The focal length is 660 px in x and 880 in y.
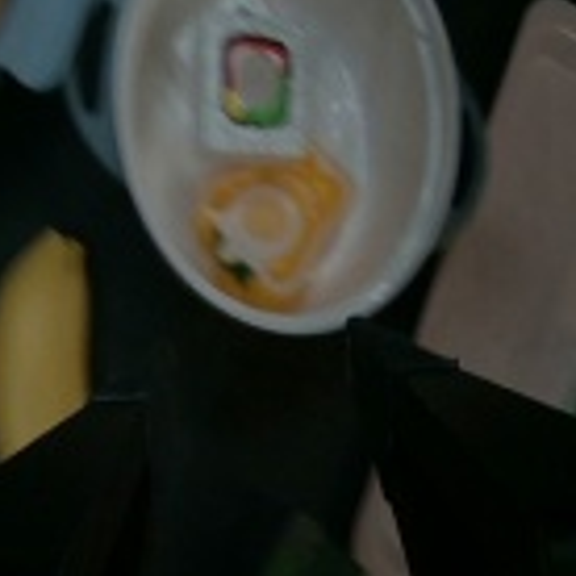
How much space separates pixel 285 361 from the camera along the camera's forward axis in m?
0.31

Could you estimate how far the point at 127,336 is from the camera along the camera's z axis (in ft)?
0.96

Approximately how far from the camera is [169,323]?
0.30 meters

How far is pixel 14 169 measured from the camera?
28.7cm

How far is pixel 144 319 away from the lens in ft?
0.97

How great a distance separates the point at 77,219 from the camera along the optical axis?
29.2cm

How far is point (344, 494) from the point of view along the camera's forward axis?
31.1cm
